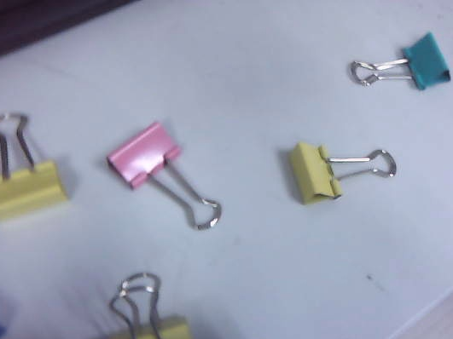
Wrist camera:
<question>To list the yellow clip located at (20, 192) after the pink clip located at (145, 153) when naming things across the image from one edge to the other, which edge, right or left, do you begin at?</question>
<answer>Right.</answer>
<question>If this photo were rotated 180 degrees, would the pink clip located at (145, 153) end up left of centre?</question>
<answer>No.</answer>
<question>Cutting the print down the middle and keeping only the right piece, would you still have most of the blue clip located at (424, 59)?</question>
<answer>Yes.</answer>
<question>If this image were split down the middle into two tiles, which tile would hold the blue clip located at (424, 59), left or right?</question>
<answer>Right.</answer>
